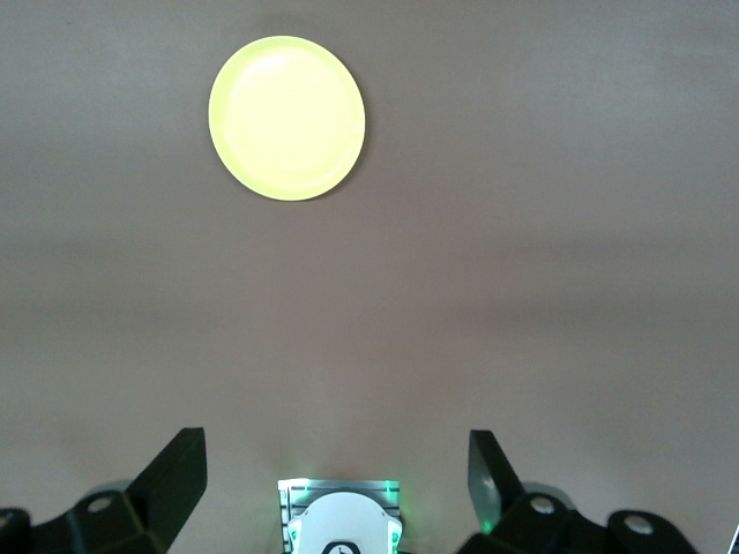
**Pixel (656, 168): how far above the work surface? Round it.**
0 cm

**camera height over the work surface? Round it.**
58 cm

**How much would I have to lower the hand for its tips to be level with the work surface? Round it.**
44 cm

